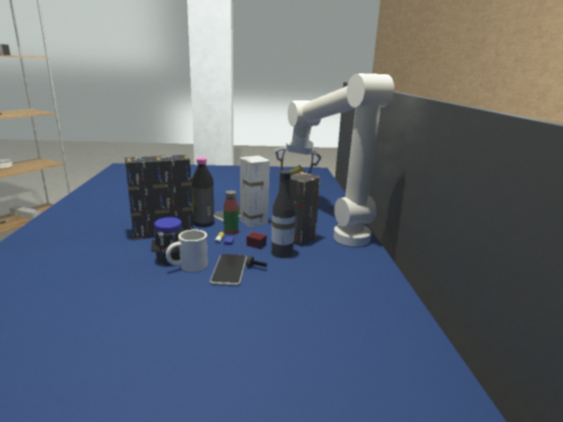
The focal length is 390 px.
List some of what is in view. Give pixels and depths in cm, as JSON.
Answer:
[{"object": "box", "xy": [305, 207], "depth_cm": 107.5}, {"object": "mug", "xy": [191, 251], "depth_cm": 93.4}, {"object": "bottle", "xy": [283, 219], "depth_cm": 99.9}]

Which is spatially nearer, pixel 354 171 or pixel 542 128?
pixel 542 128

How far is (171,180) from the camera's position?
3.578ft

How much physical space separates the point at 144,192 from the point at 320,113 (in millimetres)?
566

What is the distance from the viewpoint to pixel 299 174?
3.654 ft

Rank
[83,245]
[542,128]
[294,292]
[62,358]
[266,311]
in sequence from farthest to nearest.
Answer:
[83,245] → [294,292] → [266,311] → [62,358] → [542,128]

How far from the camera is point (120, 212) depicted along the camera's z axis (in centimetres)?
130.6

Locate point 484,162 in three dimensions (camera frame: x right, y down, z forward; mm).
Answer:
(376, -90, 719)

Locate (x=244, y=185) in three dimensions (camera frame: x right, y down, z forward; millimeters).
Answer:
(-117, -78, 1210)

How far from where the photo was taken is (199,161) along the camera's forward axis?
1155mm

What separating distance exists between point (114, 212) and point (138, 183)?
0.310m

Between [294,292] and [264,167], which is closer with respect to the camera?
[294,292]

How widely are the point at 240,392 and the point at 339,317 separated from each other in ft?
0.896

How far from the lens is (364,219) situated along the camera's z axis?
1.111m

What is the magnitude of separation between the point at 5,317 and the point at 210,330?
0.405m

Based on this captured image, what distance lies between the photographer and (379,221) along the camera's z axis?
130.7 centimetres

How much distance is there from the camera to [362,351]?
710 mm

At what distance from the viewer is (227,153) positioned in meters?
2.733
